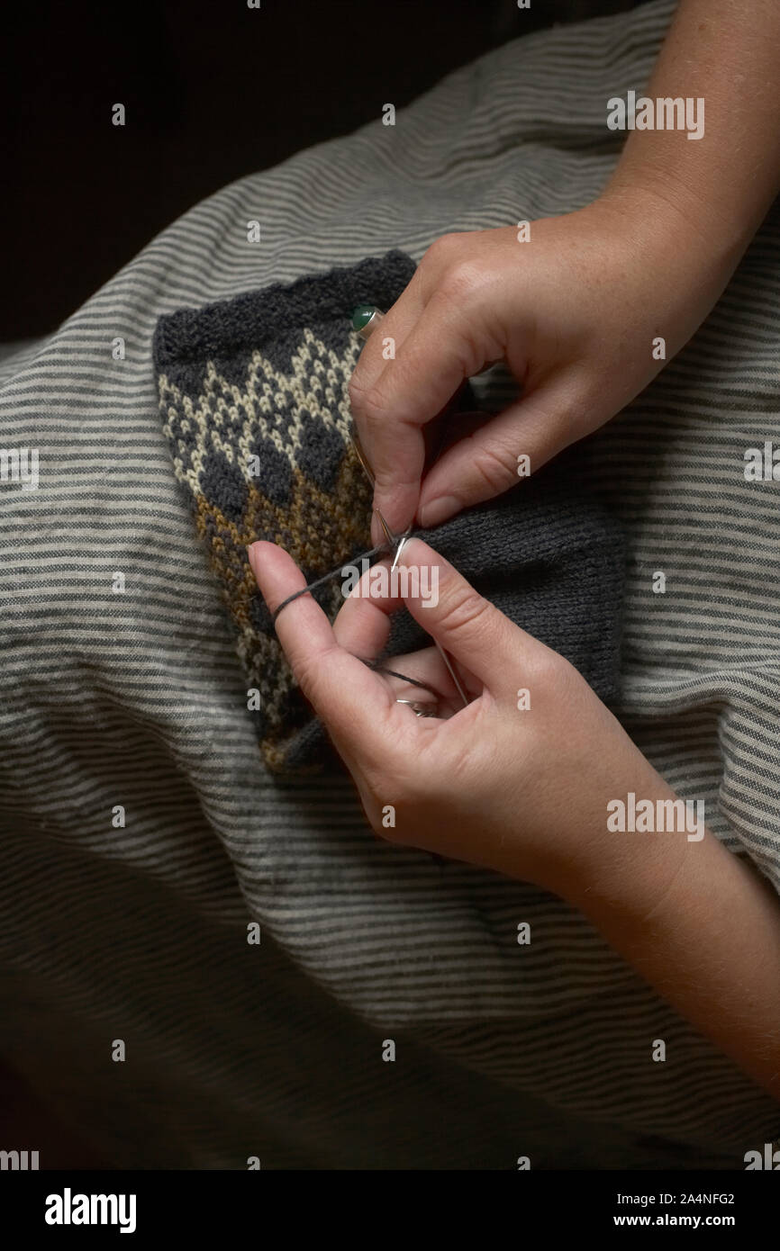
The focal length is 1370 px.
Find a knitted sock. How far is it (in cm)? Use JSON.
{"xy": [321, 490], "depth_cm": 44.0}
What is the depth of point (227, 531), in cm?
42.9
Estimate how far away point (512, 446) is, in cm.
42.1
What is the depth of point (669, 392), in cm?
45.3
